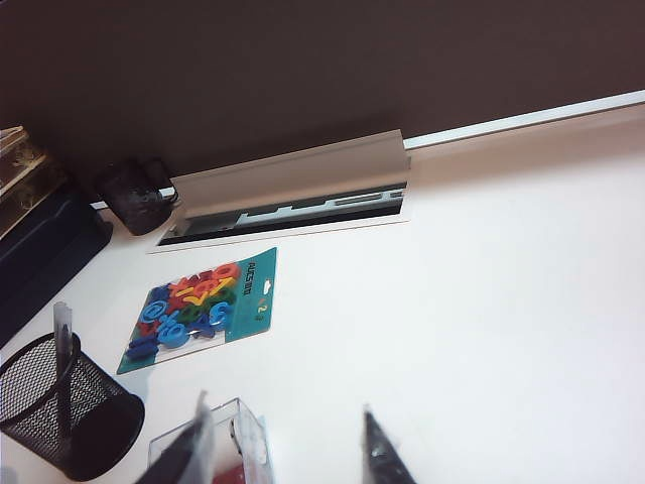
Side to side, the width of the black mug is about 0.099 metres.
